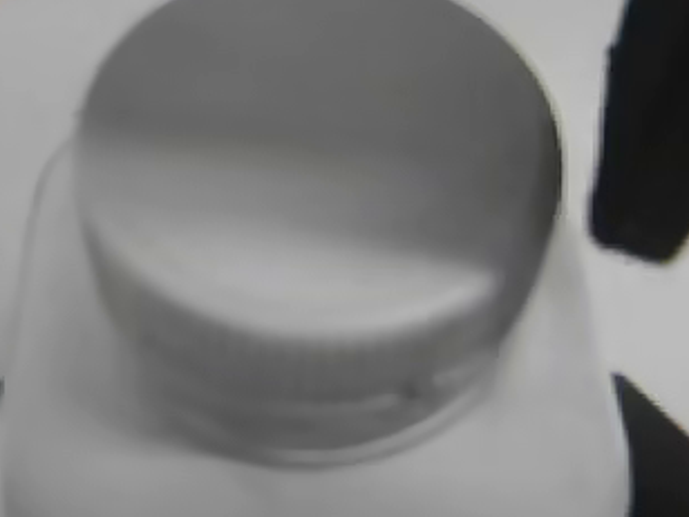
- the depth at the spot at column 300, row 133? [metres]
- Along the camera's viewing axis, the spot at column 300, row 133 is 0.082 m out.
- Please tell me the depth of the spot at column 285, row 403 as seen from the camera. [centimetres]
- Measured from the camera, the spot at column 285, row 403 is 8.0 cm away.
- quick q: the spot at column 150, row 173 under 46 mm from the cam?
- No
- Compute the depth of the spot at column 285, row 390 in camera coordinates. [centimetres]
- The estimated depth of the spot at column 285, row 390 from the camera is 7.9 cm.
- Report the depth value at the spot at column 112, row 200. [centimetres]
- The range from the camera to the spot at column 112, row 200 is 7.8 cm.
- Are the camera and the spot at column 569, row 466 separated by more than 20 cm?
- No
